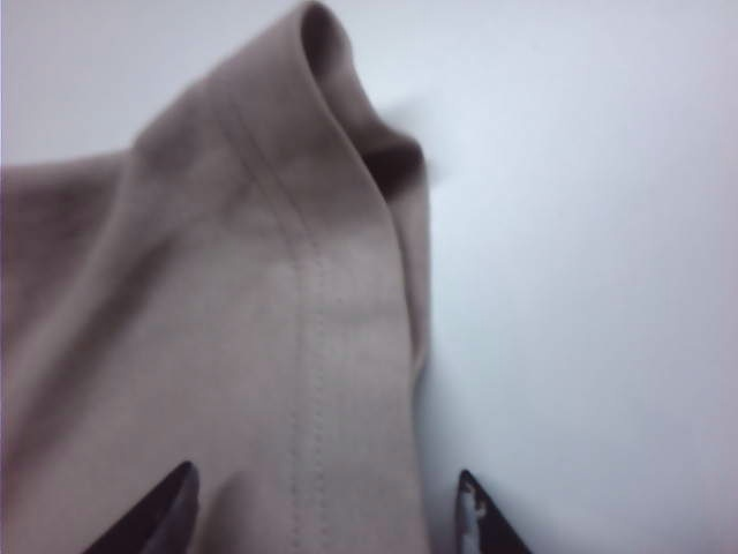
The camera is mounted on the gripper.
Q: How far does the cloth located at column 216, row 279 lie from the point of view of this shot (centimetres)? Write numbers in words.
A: Thirteen centimetres.
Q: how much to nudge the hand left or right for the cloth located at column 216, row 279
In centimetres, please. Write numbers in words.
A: Left: three centimetres.
